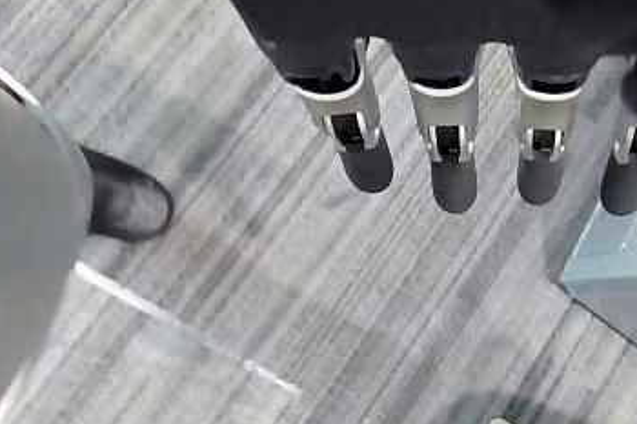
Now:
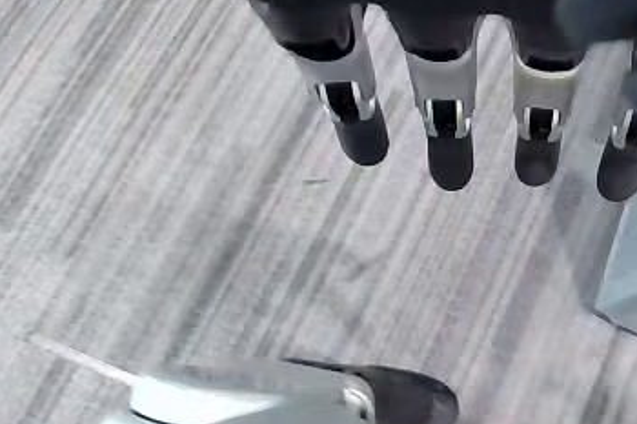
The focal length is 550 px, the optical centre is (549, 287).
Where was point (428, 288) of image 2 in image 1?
[405, 230]
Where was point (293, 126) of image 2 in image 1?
hidden
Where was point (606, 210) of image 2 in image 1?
[589, 189]
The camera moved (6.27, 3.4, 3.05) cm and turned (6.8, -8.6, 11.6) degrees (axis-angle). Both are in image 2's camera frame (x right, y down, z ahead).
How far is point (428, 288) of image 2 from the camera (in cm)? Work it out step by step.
Match in image 1: (405, 230)
Lens distortion: small
With the camera's turn undone = (405, 230) rotated by (-6.8, 8.6, -11.6) degrees = (489, 317)
Parallax in x = 489 − 428 = 61 px
Pixels from centre = 489 − 549 = -60 px
Depth = (focal length × move right − pixels from centre × move ahead) / parallax = (550 × 6.27 − (-60) × 3.05) / 61 = (3448.5 − (-183)) / 61 = 3631.5 / 61 = 59.5 cm
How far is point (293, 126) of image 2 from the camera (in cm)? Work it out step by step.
Match in image 1: hidden, so can't triangulate
Depth ≈ 61.3 cm
